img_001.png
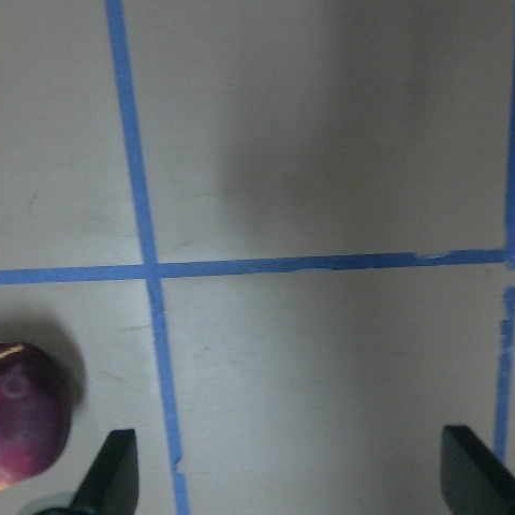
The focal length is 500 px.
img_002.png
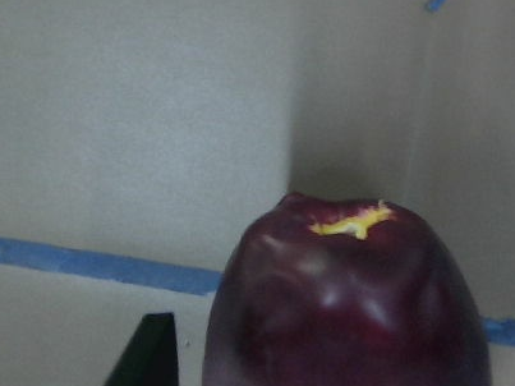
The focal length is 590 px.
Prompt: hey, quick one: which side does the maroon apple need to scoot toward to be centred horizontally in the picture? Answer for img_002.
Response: Left.

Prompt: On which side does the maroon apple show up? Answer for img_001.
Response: Left.

